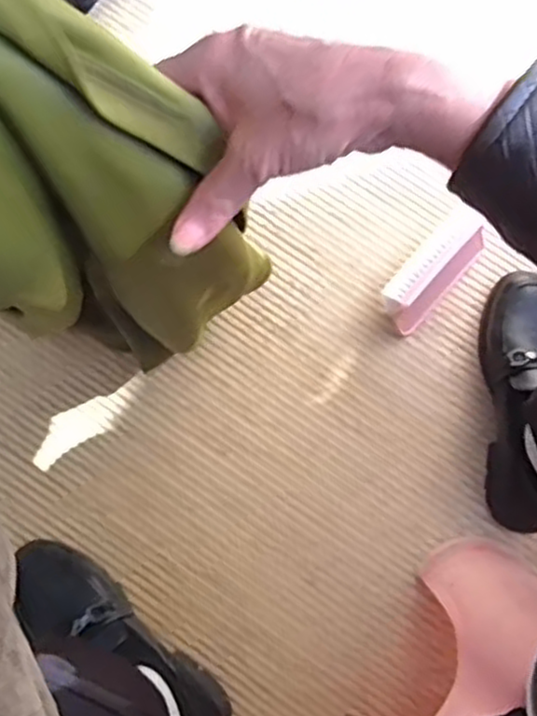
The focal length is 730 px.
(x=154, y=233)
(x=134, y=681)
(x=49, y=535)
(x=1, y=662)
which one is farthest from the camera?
(x=49, y=535)

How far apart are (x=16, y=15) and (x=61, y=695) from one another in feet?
0.872

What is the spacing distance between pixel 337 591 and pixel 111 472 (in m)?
0.239

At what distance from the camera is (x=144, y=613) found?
2.198ft

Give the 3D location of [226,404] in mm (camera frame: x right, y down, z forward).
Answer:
(-41, 44, 706)

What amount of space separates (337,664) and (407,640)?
2.66 inches

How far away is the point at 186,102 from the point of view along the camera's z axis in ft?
0.954

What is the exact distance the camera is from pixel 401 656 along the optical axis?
2.233ft

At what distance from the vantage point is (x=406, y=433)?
0.705 metres

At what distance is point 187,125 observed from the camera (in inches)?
11.75

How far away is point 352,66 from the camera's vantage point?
0.884 ft

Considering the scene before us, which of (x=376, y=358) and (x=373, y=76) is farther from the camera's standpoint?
(x=376, y=358)

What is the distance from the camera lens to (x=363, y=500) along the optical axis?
699 millimetres

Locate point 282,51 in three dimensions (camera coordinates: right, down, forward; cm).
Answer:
(0.6, -12.0, 28.4)

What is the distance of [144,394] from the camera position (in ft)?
2.291

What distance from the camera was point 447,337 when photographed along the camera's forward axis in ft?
2.400

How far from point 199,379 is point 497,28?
51.9 centimetres

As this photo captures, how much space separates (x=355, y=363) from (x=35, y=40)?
1.730ft

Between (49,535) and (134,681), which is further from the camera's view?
(49,535)

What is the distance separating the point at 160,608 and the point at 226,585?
0.207 feet

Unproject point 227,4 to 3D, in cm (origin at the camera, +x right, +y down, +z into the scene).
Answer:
(-4.4, -38.2, 77.8)

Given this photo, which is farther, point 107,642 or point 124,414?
point 124,414

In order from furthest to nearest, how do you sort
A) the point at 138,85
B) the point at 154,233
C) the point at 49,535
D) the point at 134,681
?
the point at 49,535 > the point at 134,681 > the point at 154,233 > the point at 138,85
